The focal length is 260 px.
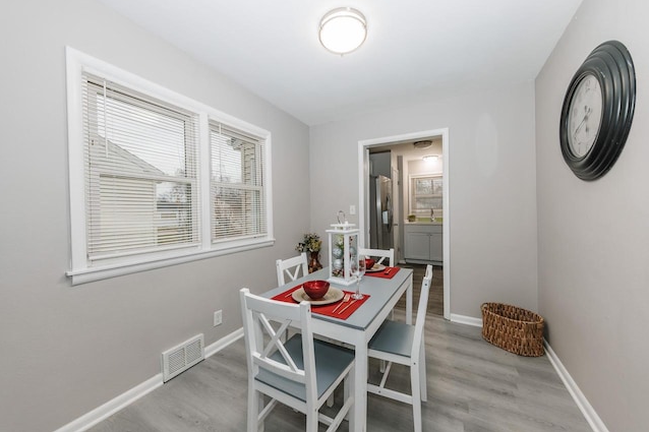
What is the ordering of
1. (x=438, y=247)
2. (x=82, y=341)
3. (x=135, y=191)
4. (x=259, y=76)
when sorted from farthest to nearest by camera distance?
(x=438, y=247)
(x=259, y=76)
(x=135, y=191)
(x=82, y=341)

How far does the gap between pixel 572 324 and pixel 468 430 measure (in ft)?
3.37

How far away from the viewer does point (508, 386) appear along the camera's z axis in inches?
68.3

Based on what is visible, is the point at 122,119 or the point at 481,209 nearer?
the point at 122,119

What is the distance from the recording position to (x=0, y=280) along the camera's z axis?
1180mm

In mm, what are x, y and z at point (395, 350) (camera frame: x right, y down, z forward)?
(389, 739, 1405)

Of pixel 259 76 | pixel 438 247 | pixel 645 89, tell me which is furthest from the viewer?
pixel 438 247

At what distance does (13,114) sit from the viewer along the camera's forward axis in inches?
48.0

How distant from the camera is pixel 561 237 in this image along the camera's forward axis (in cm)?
190

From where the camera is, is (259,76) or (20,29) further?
(259,76)

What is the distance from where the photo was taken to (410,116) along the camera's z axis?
2957mm

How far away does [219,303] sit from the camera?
2274 millimetres

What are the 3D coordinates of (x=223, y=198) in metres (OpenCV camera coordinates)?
(-0.94, -0.16, 2.38)

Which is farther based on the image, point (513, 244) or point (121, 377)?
point (513, 244)

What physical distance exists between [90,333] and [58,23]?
1.71m

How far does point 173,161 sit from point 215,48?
92 cm

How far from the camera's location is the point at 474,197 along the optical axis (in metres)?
2.68

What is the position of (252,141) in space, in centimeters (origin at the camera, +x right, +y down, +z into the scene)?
(-77, -79, 273)

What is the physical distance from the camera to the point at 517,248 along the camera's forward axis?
251 cm

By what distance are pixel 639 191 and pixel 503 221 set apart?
1548mm

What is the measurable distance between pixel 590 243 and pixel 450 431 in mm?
1332

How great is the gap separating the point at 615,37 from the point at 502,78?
1.25m

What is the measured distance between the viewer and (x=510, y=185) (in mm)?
2529
